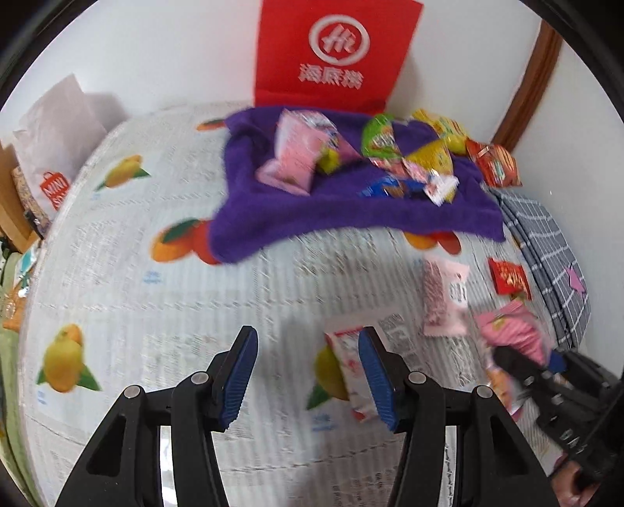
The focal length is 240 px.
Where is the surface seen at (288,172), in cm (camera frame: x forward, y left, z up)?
(20.7, 1.8, 9.1)

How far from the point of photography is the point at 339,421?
13.5 centimetres

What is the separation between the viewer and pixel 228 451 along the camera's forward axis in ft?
0.373

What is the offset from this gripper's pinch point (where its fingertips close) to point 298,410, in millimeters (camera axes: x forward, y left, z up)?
(6, 5, -56)

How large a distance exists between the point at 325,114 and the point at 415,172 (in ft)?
0.531

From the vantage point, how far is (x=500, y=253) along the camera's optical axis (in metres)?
0.260

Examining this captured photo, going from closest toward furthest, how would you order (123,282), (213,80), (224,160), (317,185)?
(123,282)
(224,160)
(317,185)
(213,80)

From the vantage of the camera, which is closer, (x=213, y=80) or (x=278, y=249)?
(x=278, y=249)

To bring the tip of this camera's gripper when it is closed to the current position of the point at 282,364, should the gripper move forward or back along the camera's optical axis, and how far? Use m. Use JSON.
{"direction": "forward", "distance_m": 0.022}

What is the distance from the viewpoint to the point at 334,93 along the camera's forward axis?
295mm

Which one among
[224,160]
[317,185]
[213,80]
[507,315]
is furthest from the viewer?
[213,80]

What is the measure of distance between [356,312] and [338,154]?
0.526ft

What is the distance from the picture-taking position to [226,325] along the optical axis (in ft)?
0.526

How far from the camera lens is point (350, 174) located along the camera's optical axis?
26.5cm

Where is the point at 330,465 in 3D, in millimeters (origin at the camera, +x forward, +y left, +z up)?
(118, -15, -128)

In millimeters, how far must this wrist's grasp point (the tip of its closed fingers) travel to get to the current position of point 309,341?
37

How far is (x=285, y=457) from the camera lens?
0.386 ft

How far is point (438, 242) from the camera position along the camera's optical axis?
0.235m

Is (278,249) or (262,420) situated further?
(278,249)

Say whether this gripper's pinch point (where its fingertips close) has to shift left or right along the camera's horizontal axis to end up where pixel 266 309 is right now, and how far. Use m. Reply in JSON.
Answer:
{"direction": "left", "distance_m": 0.030}

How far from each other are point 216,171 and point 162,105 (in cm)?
29.9

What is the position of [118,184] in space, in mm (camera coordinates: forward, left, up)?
(213, 235, 108)

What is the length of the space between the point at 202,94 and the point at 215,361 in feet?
1.583

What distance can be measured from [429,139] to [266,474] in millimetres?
492

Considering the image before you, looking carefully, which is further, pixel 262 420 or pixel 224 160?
pixel 224 160

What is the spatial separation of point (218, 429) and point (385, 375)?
6.1 centimetres

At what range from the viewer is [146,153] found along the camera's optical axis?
0.811ft
